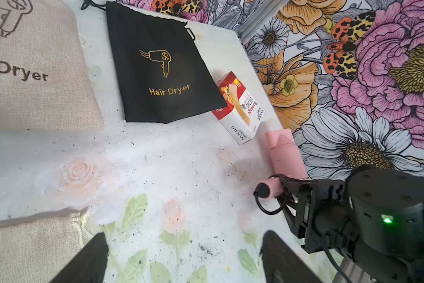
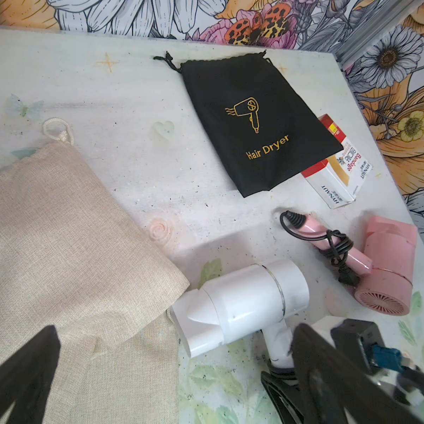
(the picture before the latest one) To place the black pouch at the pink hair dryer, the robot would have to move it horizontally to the right in the image.
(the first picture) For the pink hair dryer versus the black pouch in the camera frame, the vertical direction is down.
